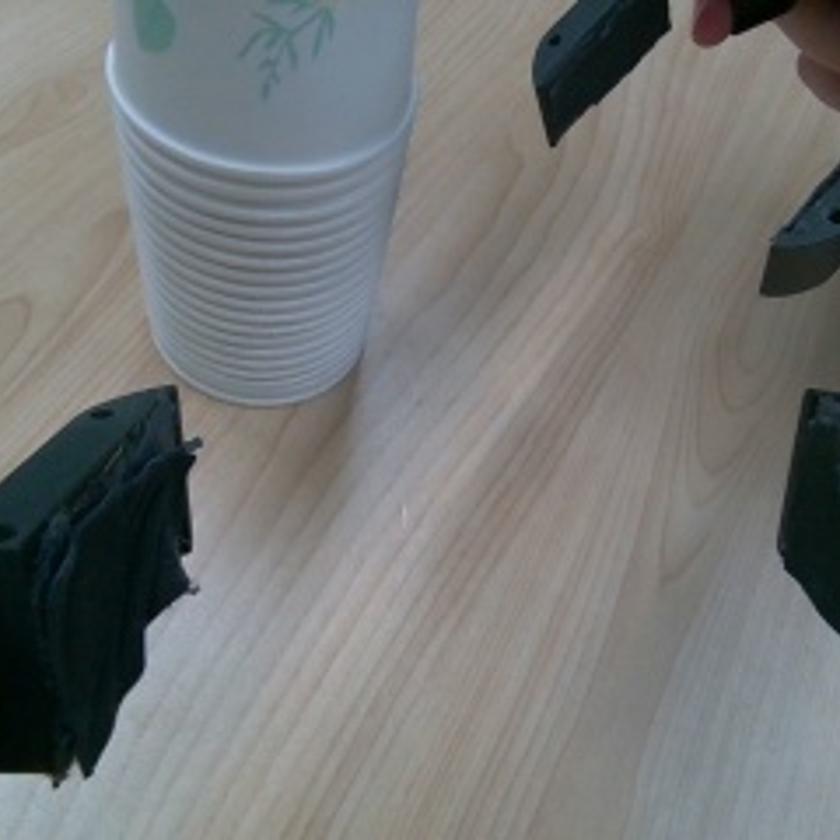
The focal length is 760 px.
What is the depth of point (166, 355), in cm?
23.9
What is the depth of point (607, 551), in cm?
23.5
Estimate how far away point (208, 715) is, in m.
0.19
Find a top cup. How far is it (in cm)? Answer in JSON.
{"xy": [267, 78], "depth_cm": 14.6}
